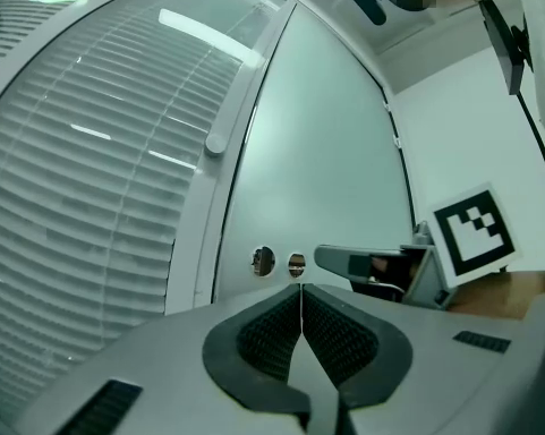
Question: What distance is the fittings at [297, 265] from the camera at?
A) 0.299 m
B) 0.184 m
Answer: A

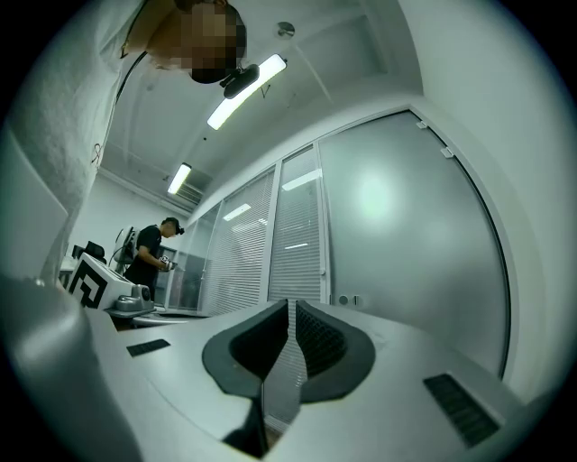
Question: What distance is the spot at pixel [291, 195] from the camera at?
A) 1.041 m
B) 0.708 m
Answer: A

